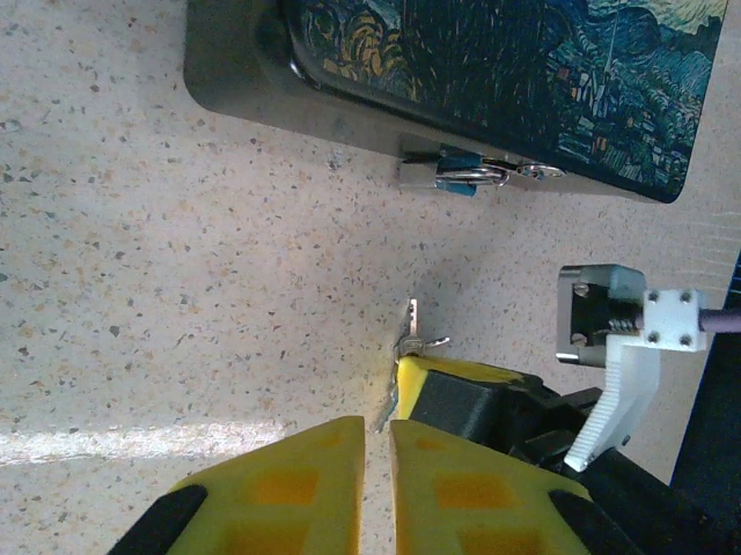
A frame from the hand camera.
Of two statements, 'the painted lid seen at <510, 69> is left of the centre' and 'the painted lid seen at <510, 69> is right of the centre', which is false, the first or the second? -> the first
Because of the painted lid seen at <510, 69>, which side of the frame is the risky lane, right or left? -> right
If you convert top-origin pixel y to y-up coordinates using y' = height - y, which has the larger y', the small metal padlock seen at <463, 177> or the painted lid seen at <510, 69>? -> the painted lid
